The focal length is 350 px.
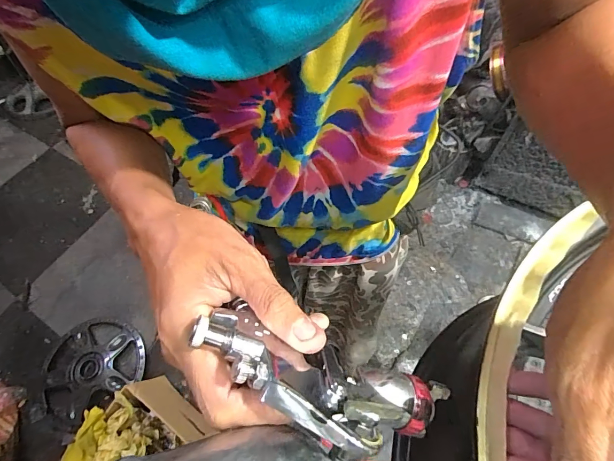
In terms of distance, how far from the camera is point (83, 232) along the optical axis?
1.438 m

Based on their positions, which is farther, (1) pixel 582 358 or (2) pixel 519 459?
(2) pixel 519 459

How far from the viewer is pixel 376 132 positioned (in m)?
0.286

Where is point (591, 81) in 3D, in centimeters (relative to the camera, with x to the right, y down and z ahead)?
(15.9, -8.4, 21.8)

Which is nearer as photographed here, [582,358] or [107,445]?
[582,358]

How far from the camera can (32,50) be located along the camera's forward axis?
0.779 ft

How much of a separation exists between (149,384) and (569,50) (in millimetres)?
1201

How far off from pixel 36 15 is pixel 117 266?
1.371 metres

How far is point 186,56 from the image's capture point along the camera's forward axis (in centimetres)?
18.4

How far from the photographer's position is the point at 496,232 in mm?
1477

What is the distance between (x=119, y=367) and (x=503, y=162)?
155.2 centimetres

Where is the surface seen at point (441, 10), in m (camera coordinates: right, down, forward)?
(0.078, -0.129, 0.218)

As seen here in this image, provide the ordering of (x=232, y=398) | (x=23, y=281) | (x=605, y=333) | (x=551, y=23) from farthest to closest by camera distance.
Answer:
1. (x=23, y=281)
2. (x=551, y=23)
3. (x=232, y=398)
4. (x=605, y=333)

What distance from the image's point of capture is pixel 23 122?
177.0 cm

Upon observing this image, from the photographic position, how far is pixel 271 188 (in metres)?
0.373

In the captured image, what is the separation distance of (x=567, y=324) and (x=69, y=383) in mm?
1406

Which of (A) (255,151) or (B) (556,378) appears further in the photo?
(A) (255,151)

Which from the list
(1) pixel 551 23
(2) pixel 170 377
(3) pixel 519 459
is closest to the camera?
(3) pixel 519 459

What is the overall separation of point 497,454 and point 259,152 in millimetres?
271

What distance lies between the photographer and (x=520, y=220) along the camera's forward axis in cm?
147.1

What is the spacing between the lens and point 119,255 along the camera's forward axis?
143.8cm

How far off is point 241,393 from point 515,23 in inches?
12.92

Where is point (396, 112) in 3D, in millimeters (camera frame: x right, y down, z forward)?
(65, -88, 271)
